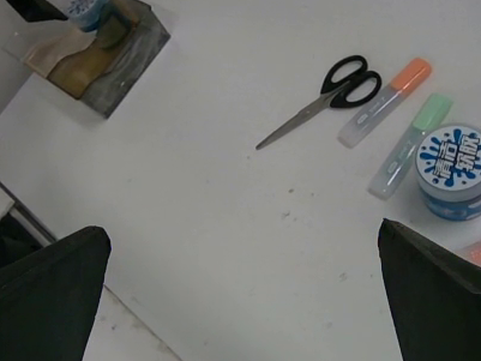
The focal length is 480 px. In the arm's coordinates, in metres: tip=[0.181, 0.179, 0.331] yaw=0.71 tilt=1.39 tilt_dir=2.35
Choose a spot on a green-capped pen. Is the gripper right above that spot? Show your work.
Green-capped pen: pixel (433, 112)
Going straight down, the gripper lands at: (394, 356)
Gap right in the picture ≈ 0.072 m
Gap up in the picture ≈ 0.217 m
Picture right, in the arm's axes = (cos(yaw), sin(yaw)) = (cos(0.71), sin(0.71)) = (0.758, 0.652)
Picture up, in the arm's axes = (-sin(yaw), cos(yaw)) = (-0.652, 0.758)
Move = gap right · picture right + gap up · picture up = 0.072 · (0.758, 0.652) + 0.217 · (-0.652, 0.758) = (-0.087, 0.211) m
Target = tip + move = (0.181, 0.179) + (-0.087, 0.211) = (0.094, 0.390) m
Length of the move = √((-0.087)² + 0.211²) = 0.228 m
Lined up (within 0.02 m)? 0.228 ≥ 0.02, so no
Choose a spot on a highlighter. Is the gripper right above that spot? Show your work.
Highlighter: pixel (402, 85)
Going straight down, the gripper lands at: (394, 356)
Gap right in the picture ≈ 0.049 m
Gap up in the picture ≈ 0.256 m
Picture right, in the arm's axes = (cos(yaw), sin(yaw)) = (cos(0.71), sin(0.71)) = (0.758, 0.652)
Picture up, in the arm's axes = (-sin(yaw), cos(yaw)) = (-0.652, 0.758)
Move = gap right · picture right + gap up · picture up = 0.049 · (0.758, 0.652) + 0.256 · (-0.652, 0.758) = (-0.130, 0.226) m
Target = tip + move = (0.181, 0.179) + (-0.130, 0.226) = (0.051, 0.405) m
Length of the move = √((-0.130)² + 0.226²) = 0.261 m
Lined up (within 0.02 m)? 0.261 ≥ 0.02, so no
